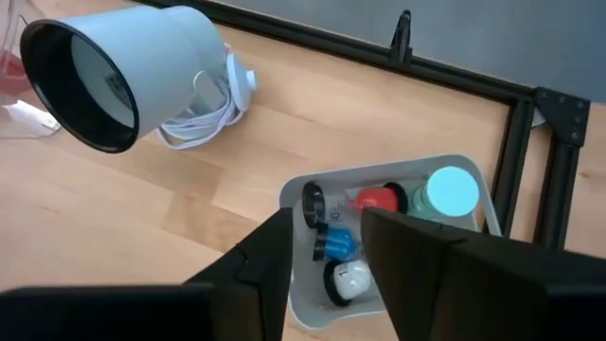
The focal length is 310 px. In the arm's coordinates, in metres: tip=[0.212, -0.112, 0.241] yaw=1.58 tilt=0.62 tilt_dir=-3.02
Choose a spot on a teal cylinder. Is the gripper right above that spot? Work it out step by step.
Teal cylinder: at (452, 192)
Spot straight below the gripper: (330, 240)
Offset right in the image ~ 0.104 m
Offset up in the image ~ 0.038 m
Image right, in the arm's axes = (cos(yaw), sin(yaw)) = (cos(1.58), sin(1.58)) = (-0.009, 1.000)
Image up, in the arm's axes = (-sin(yaw), cos(yaw)) = (-1.000, -0.009)
Move = offset right * image right + offset up * image up = 0.104 * (-0.009, 1.000) + 0.038 * (-1.000, -0.009) = (-0.039, 0.104) m
Goal = tip + move = (0.212, -0.112) + (-0.039, 0.104) = (0.173, -0.008) m
Length of the move = sqrt((-0.039)**2 + 0.104**2) = 0.111 m
Lined up (within 0.02 m)? 0.111 >= 0.02, so no
